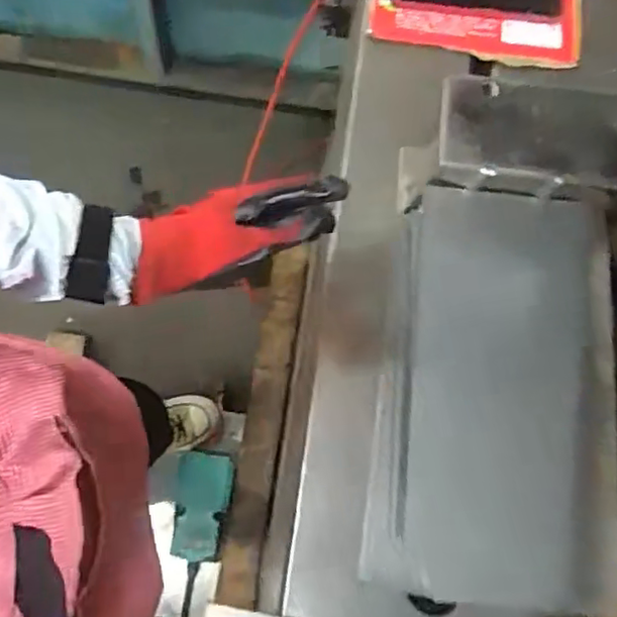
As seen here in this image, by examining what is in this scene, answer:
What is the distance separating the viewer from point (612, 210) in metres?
0.484

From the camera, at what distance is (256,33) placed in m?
1.335

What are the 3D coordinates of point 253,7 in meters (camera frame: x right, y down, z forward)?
(-0.114, -0.624, 1.216)

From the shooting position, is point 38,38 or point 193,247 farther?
point 38,38

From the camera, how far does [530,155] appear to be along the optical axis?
0.434 metres

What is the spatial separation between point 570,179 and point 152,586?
0.614 meters

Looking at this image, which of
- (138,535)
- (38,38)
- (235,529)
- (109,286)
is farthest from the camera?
(38,38)

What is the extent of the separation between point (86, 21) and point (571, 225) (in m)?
1.263

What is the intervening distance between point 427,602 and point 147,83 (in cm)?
138.1

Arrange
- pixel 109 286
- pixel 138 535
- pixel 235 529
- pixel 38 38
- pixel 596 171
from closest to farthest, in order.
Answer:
pixel 109 286 < pixel 596 171 < pixel 138 535 < pixel 235 529 < pixel 38 38

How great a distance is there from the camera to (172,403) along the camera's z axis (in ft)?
4.142

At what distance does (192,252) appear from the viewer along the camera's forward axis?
1.330ft

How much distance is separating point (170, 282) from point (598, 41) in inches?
20.33

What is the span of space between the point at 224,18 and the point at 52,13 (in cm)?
40.9

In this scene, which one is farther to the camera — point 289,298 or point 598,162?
point 289,298

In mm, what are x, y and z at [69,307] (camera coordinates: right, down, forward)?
(-522, -4, 1306)

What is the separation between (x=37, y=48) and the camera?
4.798 ft

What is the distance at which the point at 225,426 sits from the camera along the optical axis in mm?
1291

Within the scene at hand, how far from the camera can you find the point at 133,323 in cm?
132.7

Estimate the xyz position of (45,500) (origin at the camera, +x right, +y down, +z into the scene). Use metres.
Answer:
(-0.171, 0.123, 0.402)

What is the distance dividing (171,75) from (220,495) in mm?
1007

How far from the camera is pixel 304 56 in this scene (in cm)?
138.3

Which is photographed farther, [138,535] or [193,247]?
[138,535]
